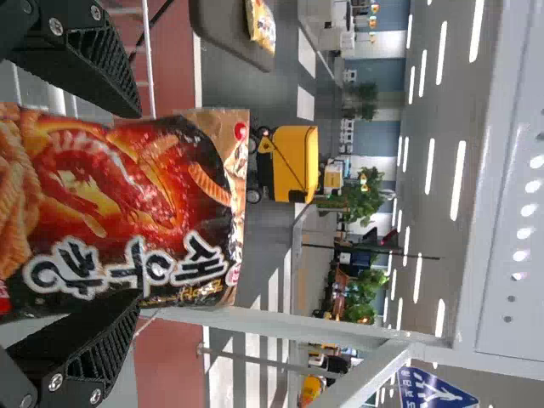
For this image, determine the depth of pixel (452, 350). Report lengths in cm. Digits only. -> 24.4
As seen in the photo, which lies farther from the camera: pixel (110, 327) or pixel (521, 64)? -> pixel (521, 64)
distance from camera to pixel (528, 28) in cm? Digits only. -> 19.4
